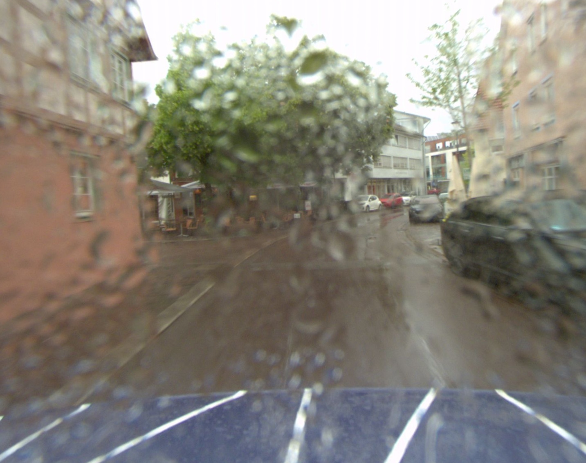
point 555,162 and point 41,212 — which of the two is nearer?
point 41,212

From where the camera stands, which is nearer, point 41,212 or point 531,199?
point 41,212

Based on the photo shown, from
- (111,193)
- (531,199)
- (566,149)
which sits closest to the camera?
(111,193)

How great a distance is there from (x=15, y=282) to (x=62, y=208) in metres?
1.53

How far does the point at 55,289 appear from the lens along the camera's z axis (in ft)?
21.1

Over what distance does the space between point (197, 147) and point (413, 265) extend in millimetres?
12033

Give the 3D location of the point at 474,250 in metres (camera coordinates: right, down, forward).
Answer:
(2.97, 0.30, 5.96)

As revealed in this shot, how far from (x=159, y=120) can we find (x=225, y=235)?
607cm

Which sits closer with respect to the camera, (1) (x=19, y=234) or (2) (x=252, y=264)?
(1) (x=19, y=234)

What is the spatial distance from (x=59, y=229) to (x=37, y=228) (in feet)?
1.71

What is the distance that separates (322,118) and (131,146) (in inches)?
449

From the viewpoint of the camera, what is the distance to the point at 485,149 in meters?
26.6

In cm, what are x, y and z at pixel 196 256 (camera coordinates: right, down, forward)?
(-293, 73, 1169)

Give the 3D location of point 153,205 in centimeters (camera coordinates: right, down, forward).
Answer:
(-973, -188, 2653)

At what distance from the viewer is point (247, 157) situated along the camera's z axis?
1911 cm

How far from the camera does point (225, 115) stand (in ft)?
52.9

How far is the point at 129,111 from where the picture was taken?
9129 millimetres

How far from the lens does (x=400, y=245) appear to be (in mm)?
12506

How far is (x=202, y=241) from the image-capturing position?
55.3 feet

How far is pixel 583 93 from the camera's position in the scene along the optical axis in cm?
961

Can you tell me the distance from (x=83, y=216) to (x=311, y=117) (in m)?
12.0

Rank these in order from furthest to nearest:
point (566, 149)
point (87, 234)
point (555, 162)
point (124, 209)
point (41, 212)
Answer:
point (555, 162) → point (566, 149) → point (124, 209) → point (87, 234) → point (41, 212)

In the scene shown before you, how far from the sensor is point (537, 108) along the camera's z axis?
44.2ft
